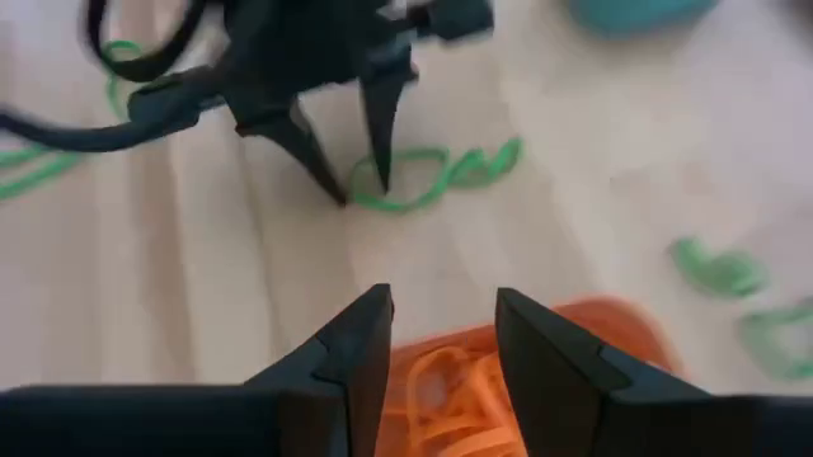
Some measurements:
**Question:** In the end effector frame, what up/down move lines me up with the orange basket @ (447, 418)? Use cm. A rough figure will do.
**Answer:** down: 10

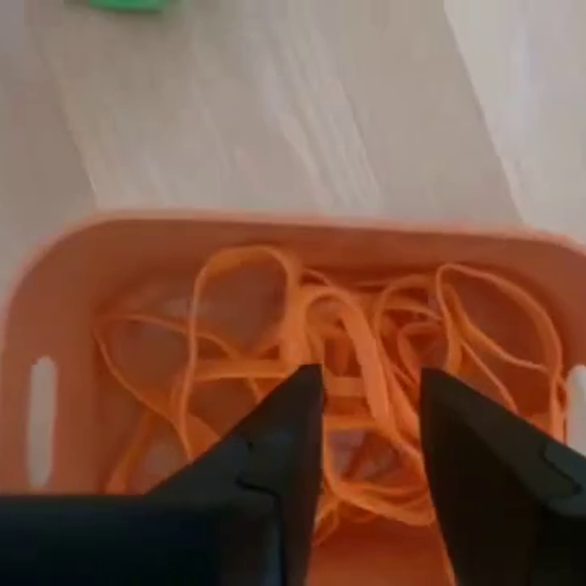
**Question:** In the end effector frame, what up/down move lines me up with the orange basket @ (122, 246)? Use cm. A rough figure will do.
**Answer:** up: 2

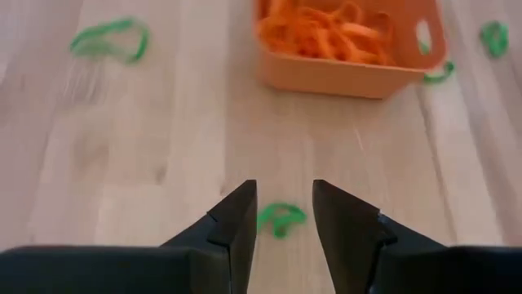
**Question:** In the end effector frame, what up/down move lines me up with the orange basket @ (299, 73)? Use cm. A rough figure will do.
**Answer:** up: 4

